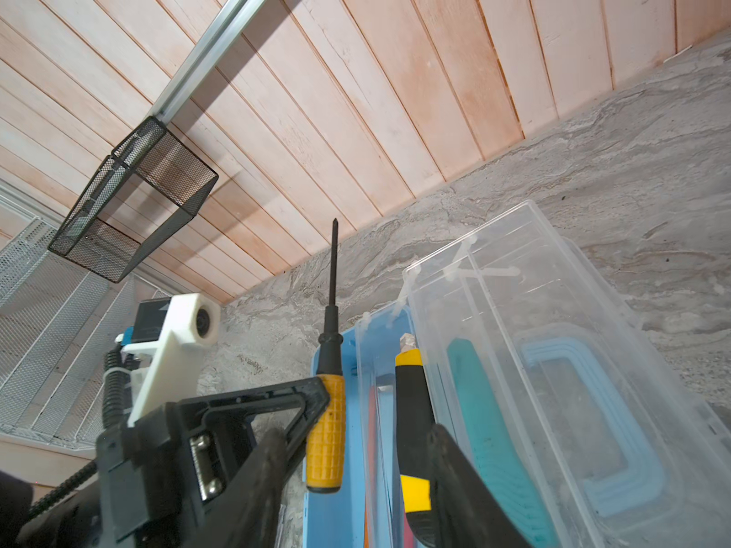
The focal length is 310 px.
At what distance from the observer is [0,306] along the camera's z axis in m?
0.556

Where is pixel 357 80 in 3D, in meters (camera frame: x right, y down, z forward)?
(-0.015, -0.282, 0.471)

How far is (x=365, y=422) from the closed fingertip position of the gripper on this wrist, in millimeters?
316

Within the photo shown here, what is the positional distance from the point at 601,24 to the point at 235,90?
52.6 cm

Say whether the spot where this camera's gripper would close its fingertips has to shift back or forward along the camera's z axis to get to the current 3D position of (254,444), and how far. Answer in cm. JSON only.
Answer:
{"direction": "forward", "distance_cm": 8.2}

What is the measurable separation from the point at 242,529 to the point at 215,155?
63.9 cm

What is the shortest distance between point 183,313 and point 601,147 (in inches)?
19.43

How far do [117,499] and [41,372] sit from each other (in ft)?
2.324

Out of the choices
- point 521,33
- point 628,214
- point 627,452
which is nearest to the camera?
point 627,452

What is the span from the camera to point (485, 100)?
0.479m

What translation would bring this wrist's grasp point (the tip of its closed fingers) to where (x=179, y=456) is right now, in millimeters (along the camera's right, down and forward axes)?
(-86, 35, 52)

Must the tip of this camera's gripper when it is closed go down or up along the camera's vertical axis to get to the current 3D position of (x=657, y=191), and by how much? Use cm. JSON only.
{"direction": "up", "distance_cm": 13.0}

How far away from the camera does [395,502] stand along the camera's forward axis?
320mm

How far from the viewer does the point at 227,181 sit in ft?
2.025

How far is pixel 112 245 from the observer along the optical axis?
0.672 metres

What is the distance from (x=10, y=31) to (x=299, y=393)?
2.311 feet

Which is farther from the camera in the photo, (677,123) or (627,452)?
(677,123)

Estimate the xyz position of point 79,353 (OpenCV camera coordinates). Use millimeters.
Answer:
(-617, 160, 632)

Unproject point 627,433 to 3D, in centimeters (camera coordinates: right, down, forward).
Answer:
(20.5, 11.7, 25.2)

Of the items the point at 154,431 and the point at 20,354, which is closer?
the point at 154,431

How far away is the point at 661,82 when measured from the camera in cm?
39.4

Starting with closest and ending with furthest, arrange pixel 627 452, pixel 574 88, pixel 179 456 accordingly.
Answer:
pixel 179 456
pixel 627 452
pixel 574 88

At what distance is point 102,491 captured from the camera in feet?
0.425

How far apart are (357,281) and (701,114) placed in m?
0.465

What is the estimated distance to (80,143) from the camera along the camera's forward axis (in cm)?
55.7

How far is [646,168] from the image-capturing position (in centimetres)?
35.0

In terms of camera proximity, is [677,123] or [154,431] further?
[677,123]
